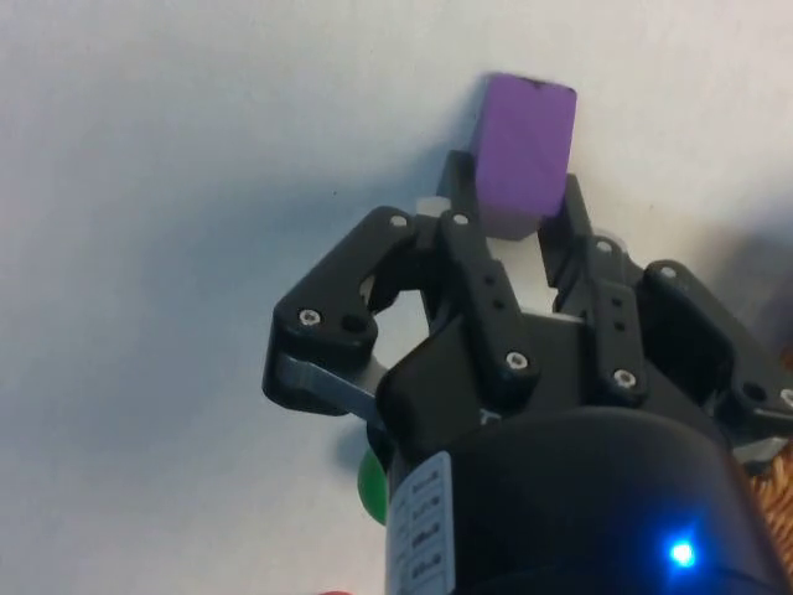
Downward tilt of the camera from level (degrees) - 52°
